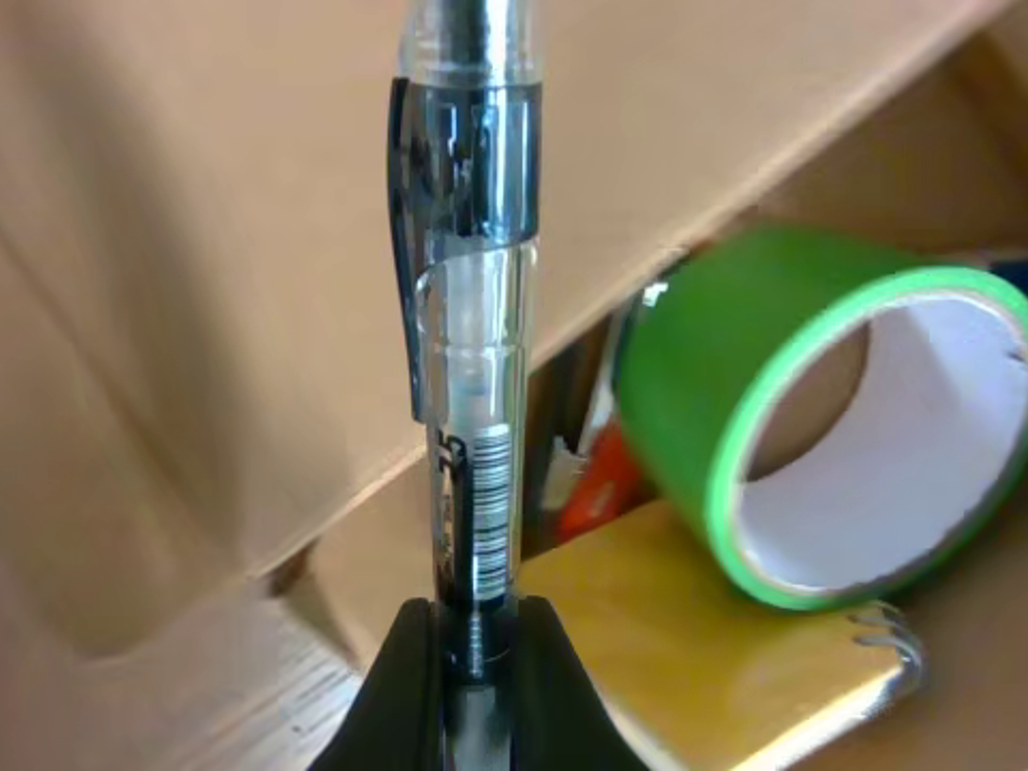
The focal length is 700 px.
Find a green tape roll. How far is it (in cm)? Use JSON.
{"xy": [829, 532], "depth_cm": 19.1}
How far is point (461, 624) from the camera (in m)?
0.081
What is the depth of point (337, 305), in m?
0.121
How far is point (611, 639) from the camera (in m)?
0.176
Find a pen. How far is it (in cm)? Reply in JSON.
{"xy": [467, 84], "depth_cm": 5.9}
